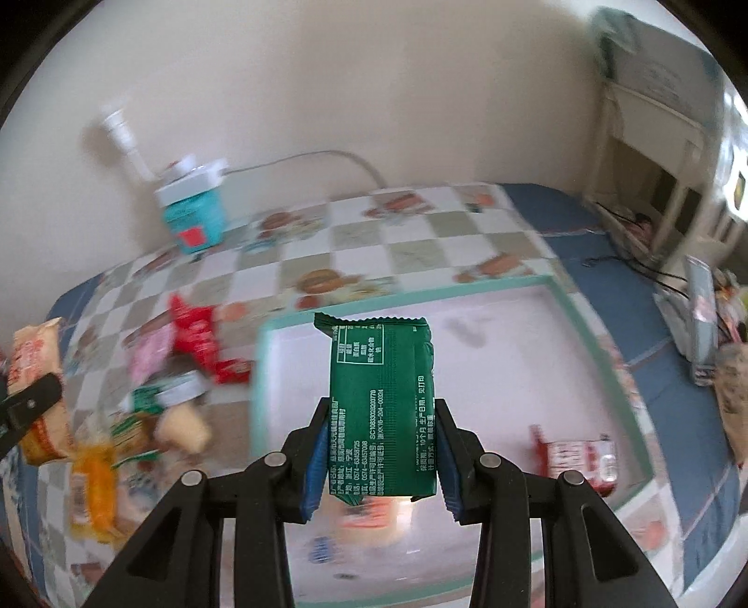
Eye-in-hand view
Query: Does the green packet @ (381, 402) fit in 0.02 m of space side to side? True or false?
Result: false
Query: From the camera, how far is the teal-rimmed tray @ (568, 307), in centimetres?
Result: It's 24.6 cm away.
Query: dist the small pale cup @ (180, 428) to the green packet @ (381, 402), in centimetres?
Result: ~18.8 cm
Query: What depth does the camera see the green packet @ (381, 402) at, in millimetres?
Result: Close to 106 mm.
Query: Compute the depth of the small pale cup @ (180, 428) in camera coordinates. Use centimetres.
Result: Looks like 18.4 cm.
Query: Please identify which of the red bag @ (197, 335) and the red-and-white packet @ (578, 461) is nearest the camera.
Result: It's the red-and-white packet.
